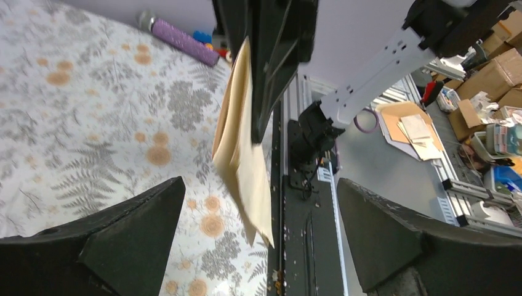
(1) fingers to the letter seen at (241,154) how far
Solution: 4.3 cm
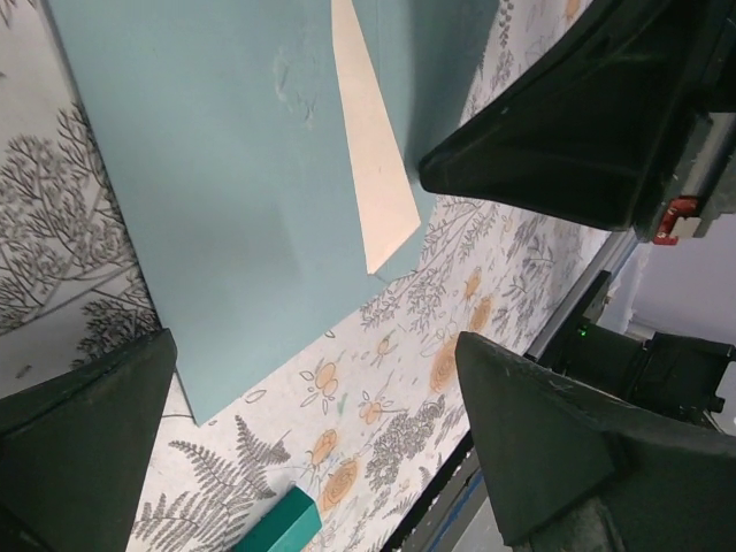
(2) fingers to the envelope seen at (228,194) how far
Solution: 5.2 cm
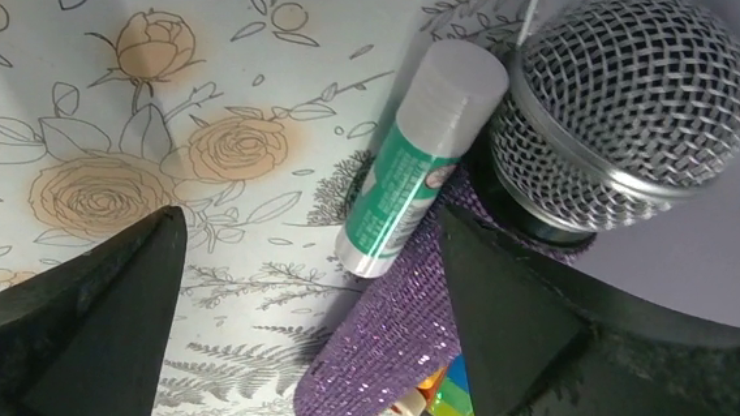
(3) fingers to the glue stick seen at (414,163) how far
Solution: 3.0 cm
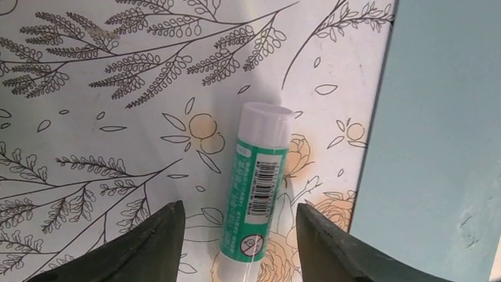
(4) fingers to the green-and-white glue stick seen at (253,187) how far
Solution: 2.0 cm
